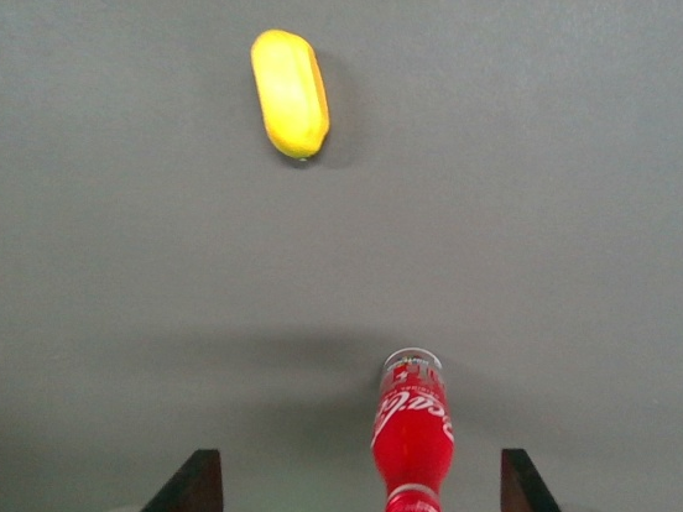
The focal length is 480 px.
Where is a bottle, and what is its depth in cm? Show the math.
Pixel: (413, 437)
Edge pixels: (372, 447), (450, 458)
Apparent size = sqrt((450 - 372)^2 + (458 - 447)^2) = 79 px
Actual size: about 4.4 cm
Distance = focal length * actual size / apparent size = 480 * 4.4 / 79 = 26.7 cm
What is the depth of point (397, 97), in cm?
34.7
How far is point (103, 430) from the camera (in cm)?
41.8
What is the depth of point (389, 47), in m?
0.339
